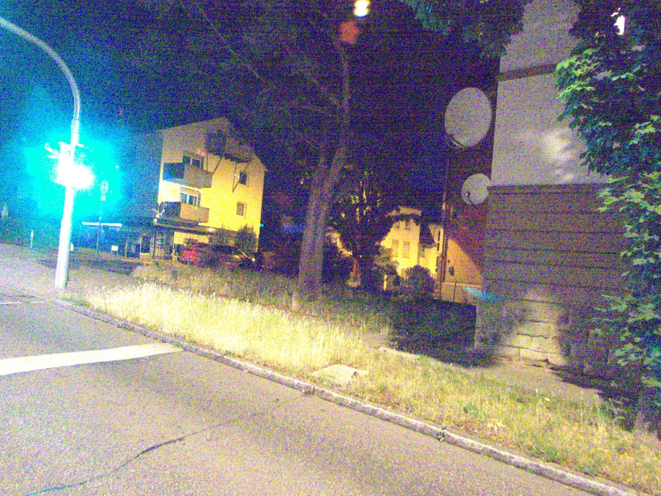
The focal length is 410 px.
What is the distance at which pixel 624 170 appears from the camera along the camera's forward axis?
13.1ft

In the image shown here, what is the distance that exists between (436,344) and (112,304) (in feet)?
19.9

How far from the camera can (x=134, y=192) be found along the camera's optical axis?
3113cm

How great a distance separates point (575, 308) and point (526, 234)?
139cm

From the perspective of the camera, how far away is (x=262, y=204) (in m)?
38.7

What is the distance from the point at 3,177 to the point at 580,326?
196 ft

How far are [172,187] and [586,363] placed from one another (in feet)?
96.8

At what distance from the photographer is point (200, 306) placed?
781 cm

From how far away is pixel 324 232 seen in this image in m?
12.2

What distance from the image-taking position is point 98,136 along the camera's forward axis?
35893mm

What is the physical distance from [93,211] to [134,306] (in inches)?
1226

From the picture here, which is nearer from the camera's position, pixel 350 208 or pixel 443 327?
pixel 443 327

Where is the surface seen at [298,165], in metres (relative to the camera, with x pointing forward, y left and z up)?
(22.93, 1.81, 4.40)

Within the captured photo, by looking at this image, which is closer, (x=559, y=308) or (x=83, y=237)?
(x=559, y=308)

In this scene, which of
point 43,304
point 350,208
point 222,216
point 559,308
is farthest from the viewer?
point 222,216

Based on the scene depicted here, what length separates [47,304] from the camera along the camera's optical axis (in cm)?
779

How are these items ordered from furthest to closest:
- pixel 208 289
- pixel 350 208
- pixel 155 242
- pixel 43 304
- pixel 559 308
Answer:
pixel 155 242, pixel 350 208, pixel 208 289, pixel 43 304, pixel 559 308

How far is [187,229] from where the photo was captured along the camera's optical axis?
103 feet

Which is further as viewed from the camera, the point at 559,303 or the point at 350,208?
the point at 350,208

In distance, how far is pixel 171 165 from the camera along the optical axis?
3016 centimetres

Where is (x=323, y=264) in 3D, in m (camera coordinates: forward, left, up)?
(12.18, 0.22, -0.48)

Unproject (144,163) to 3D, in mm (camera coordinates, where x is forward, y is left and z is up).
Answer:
(30740, 13786, 6018)

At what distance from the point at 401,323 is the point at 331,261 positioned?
11760 mm
